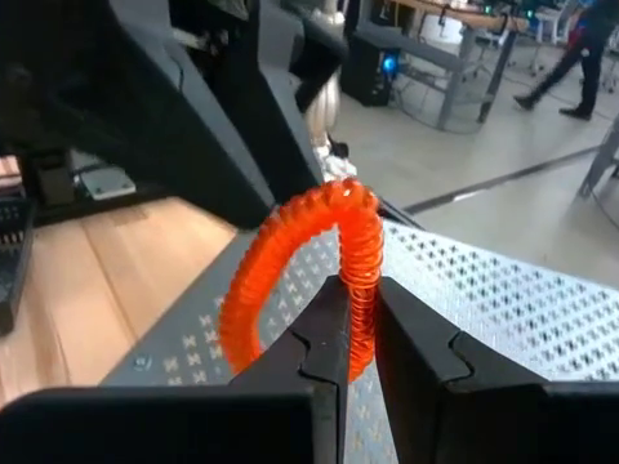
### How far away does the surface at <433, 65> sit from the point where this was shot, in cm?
356.6 centimeters

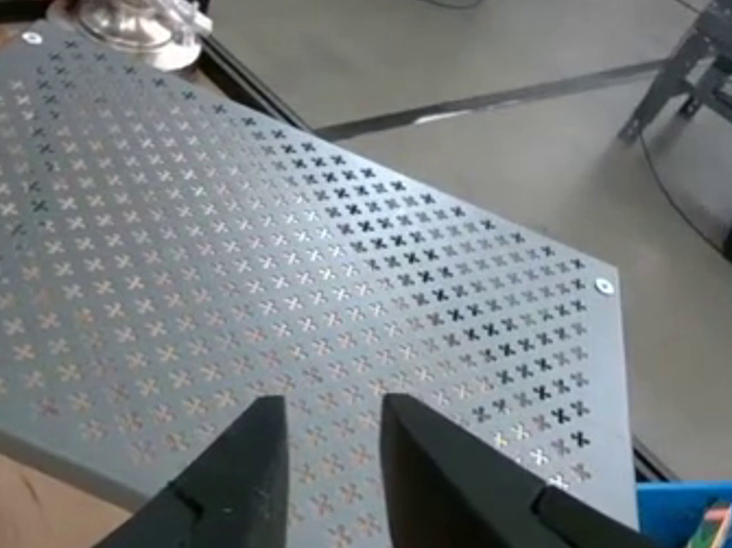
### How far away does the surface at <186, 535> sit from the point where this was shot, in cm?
6.2 centimeters

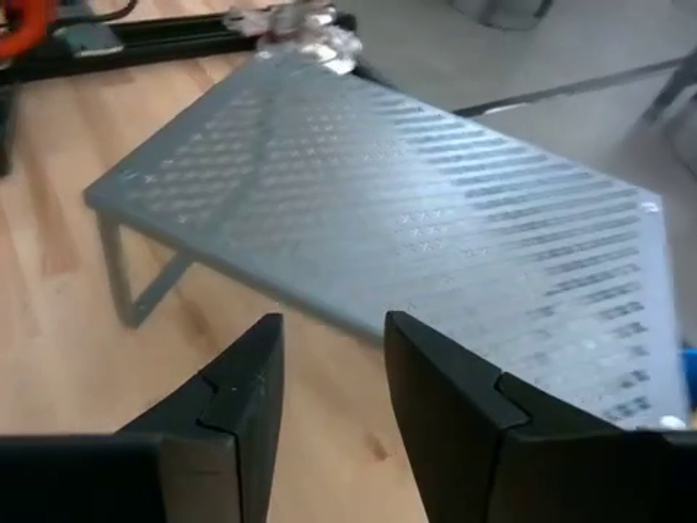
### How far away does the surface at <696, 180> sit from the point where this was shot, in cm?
256.1 centimeters

